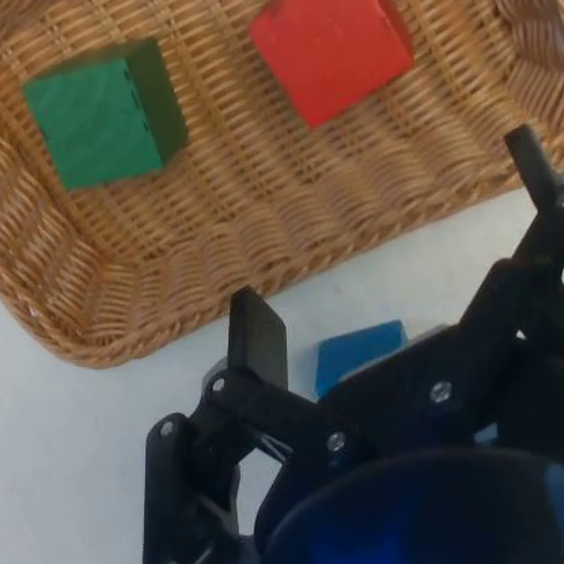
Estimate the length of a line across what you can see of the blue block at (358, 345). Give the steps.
True size ≈ 5.6 cm
Edges: (317, 372), (400, 320)
Apparent size = sqrt((400 - 317)^2 + (372 - 320)^2) = 98 px
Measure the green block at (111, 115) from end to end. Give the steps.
True size ≈ 6.4 cm
Edges: (45, 138), (174, 94)
Apparent size = sqrt((174 - 45)^2 + (138 - 94)^2) = 136 px
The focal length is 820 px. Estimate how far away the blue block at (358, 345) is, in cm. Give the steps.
Depth = focal length * true size / apparent size = 820 * 5.6 / 98 = 46.9 cm
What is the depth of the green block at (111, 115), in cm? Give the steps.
Depth = focal length * true size / apparent size = 820 * 6.4 / 136 = 38.6 cm
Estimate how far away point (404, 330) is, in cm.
46.3
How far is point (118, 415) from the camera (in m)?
0.53
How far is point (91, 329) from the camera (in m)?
0.43
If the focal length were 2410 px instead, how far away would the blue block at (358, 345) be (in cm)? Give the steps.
Depth = focal length * true size / apparent size = 2410 * 5.6 / 98 = 137.7 cm
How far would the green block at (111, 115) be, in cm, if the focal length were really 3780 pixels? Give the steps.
Depth = focal length * true size / apparent size = 3780 * 6.4 / 136 = 177.9 cm
